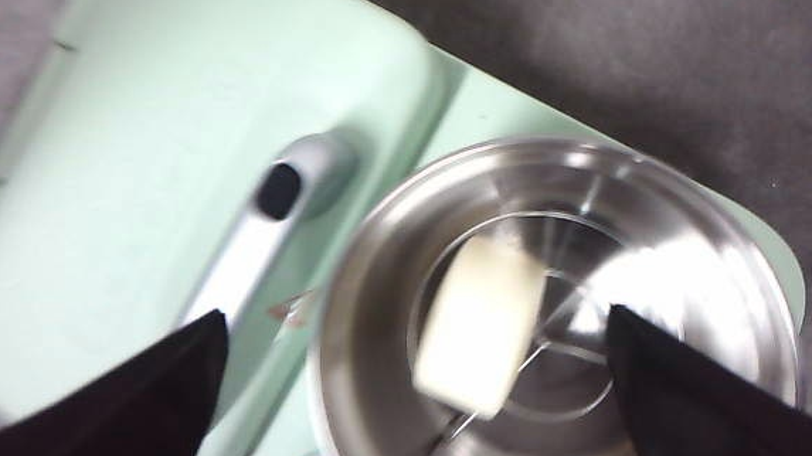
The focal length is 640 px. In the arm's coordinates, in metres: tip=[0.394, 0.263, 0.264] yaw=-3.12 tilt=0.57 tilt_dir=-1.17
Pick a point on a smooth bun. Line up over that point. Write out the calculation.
Smooth bun: pixel (478, 325)
Where the gripper would land: (481, 304)
Offset right in the image ≈ -0.001 m
Offset up in the image ≈ -0.007 m
Image right, in the arm's axes = (cos(yaw), sin(yaw)) = (cos(-3.12), sin(-3.12)) = (-1.000, -0.022)
Image up, in the arm's axes = (-sin(yaw), cos(yaw)) = (0.022, -1.000)
Move = offset right × image right + offset up × image up = -0.001 × (-1.000, -0.022) + (-0.007) × (0.022, -1.000) = (0.001, 0.007) m
Goal = tip + move = (0.394, 0.263) + (0.001, 0.007) = (0.395, 0.270) m
Distance to move = √(0.001² + 0.007²) = 0.007 m
Lined up before moving (within 0.02 m)? 0.007 < 0.02, so yes
